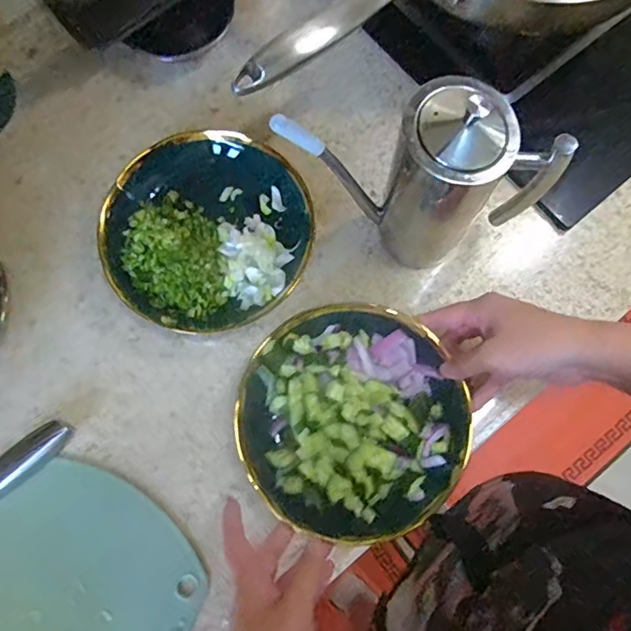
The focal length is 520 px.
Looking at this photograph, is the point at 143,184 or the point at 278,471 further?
the point at 143,184

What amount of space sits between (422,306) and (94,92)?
421 mm

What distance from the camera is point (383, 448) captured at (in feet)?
1.45

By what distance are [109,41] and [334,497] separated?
503 mm

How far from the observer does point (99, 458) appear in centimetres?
47.4

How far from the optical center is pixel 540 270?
50.4cm

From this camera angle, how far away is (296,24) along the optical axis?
60.3cm

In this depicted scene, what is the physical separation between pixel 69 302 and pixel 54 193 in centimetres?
12.3

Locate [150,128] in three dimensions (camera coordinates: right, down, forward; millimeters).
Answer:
(-178, -202, 567)

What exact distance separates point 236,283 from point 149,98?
0.25m

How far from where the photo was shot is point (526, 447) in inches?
40.17

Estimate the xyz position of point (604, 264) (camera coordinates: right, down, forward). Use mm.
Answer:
(281, -50, 507)

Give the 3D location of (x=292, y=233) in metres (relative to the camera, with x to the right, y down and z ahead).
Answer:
(-0.023, -0.079, 0.508)

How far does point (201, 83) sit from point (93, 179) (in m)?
0.16

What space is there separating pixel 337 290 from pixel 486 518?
0.30 meters

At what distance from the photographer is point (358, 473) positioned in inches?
16.99

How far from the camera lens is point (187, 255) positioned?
1.548ft

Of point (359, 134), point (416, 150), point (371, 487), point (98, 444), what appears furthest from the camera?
point (359, 134)

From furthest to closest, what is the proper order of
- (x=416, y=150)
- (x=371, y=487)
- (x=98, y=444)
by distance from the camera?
(x=98, y=444)
(x=371, y=487)
(x=416, y=150)

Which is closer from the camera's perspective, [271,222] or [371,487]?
[371,487]

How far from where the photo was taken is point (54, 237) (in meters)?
0.53

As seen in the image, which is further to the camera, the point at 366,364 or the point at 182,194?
the point at 182,194

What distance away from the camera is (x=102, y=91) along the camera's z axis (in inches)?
22.57
